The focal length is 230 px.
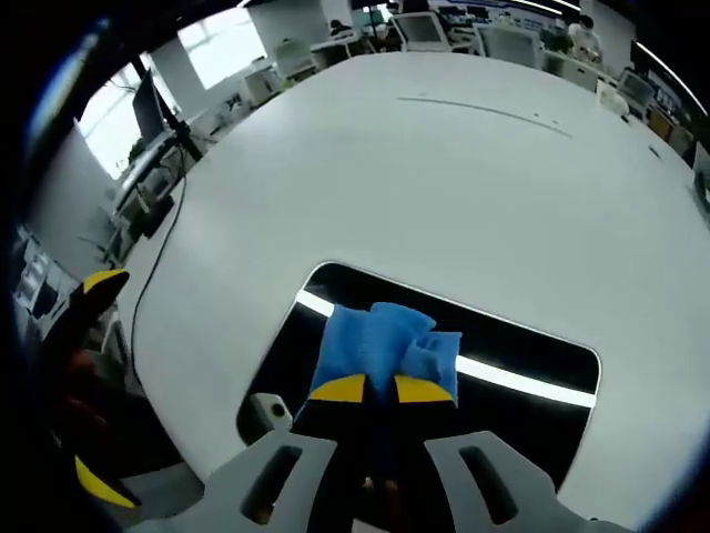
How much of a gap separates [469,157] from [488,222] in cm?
9.4

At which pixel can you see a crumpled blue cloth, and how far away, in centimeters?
[383,342], 11.8 centimeters

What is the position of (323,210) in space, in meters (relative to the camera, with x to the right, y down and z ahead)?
(-0.044, -0.058, 0.213)

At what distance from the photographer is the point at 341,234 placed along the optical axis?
0.193 metres

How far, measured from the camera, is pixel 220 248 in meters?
0.226

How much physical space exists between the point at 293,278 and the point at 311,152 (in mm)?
190

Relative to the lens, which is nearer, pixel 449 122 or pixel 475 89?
pixel 449 122

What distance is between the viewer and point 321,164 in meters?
0.254

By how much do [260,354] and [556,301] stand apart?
22.2cm

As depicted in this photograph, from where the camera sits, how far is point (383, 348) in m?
0.117

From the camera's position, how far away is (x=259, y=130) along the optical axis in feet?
1.288

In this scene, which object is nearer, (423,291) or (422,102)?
(423,291)

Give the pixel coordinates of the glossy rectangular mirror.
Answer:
(533, 355)

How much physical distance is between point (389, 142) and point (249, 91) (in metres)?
4.413

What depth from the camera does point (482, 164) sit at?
0.204m

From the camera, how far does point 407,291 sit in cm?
15.3

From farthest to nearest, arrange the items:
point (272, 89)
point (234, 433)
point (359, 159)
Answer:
point (272, 89), point (359, 159), point (234, 433)

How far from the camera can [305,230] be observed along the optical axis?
206 mm

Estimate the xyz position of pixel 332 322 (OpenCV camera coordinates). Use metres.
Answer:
(-0.023, 0.032, 0.143)
